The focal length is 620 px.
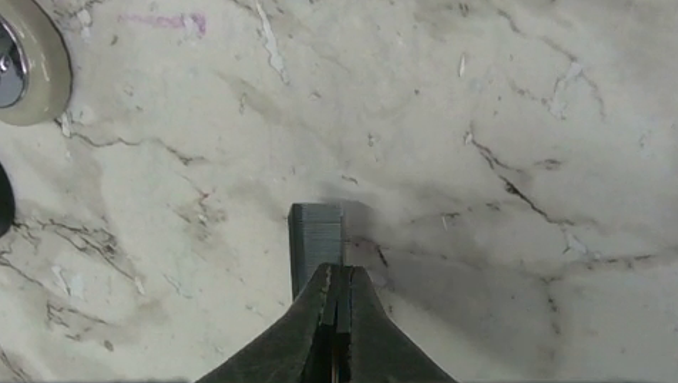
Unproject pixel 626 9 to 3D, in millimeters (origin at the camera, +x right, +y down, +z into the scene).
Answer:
(53, -34, 111)

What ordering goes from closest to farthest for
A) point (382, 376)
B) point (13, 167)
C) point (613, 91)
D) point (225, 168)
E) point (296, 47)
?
point (382, 376)
point (613, 91)
point (296, 47)
point (225, 168)
point (13, 167)

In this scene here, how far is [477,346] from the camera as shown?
0.505 feet

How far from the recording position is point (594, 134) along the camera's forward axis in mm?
122

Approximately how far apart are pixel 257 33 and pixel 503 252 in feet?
0.25

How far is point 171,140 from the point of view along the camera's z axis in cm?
16.9

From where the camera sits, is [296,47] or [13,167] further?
[13,167]

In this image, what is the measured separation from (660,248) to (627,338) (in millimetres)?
24

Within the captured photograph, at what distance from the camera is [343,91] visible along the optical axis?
142 mm

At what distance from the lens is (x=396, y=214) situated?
149 mm

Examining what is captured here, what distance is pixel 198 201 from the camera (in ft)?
0.57

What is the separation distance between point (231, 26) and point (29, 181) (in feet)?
0.32

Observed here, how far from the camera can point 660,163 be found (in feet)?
0.39

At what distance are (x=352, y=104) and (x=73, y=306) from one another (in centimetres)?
13.6

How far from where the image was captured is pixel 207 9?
0.15 meters

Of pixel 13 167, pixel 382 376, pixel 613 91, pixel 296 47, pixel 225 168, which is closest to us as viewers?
pixel 382 376

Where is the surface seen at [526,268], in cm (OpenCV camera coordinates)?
(4.3, 1.8, 14.0)

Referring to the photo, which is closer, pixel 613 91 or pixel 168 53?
pixel 613 91

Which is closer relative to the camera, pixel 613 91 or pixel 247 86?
pixel 613 91

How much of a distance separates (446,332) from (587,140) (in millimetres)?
61

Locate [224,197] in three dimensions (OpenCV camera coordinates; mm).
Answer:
(-31, 2, 169)

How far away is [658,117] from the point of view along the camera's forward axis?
116 mm
